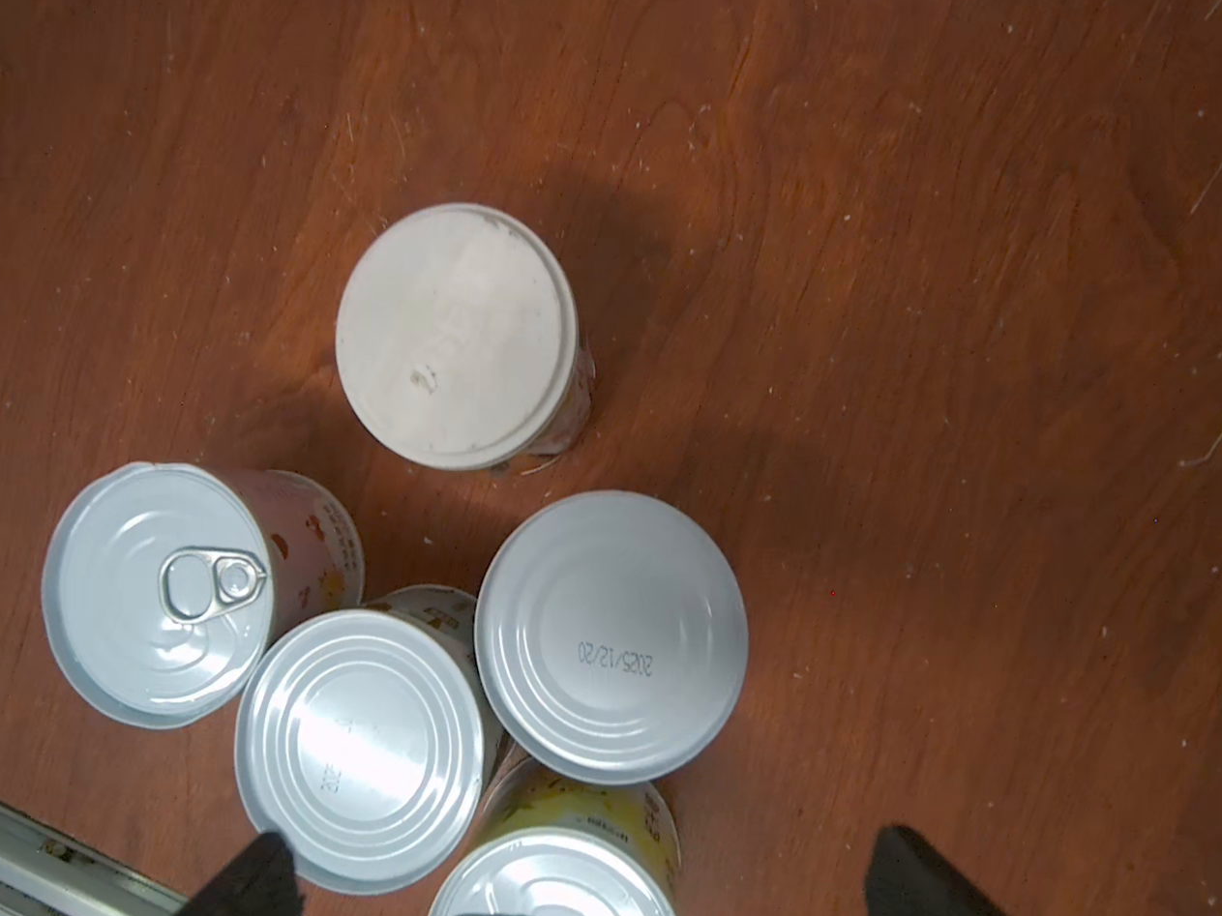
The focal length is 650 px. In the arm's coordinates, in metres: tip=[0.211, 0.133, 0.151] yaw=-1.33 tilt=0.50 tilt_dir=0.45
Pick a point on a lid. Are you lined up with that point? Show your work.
Lid: at (610, 603)
Spot straight below the gripper: (608, 697)
Error right in the picture ≈ 0.000 m
Error up in the picture ≈ 0.025 m
Picture right, in the arm's axes = (cos(yaw), sin(yaw)) = (cos(-1.33), sin(-1.33)) = (0.238, -0.971)
Picture up, in the arm's axes = (-sin(yaw), cos(yaw)) = (0.971, 0.238)
Move = error right × picture right + error up × picture up = 0.000 × (0.238, -0.971) + 0.025 × (0.971, 0.238) = (0.024, 0.006) m
New position = tip + move = (0.211, 0.133) + (0.024, 0.006) = (0.235, 0.139) m
Length of the move = √(0.024² + 0.006²) = 0.025 m
Lined up (within 0.02 m)? 0.025 ≥ 0.02, so no
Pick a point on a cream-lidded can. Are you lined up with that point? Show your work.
Cream-lidded can: at (190, 559)
Spot straight below the gripper: (608, 697)
Error right in the picture ≈ -0.124 m
Error up in the picture ≈ 0.036 m
Picture right, in the arm's axes = (cos(yaw), sin(yaw)) = (cos(-1.33), sin(-1.33)) = (0.238, -0.971)
Picture up, in the arm's axes = (-sin(yaw), cos(yaw)) = (0.971, 0.238)
Move = error right × picture right + error up × picture up = -0.124 × (0.238, -0.971) + 0.036 × (0.971, 0.238) = (0.005, 0.129) m
New position = tip + move = (0.211, 0.133) + (0.005, 0.129) = (0.216, 0.262) m
Length of the move = √(0.005² + 0.129²) = 0.129 m
Lined up (within 0.02 m)? 0.129 ≥ 0.02, so no
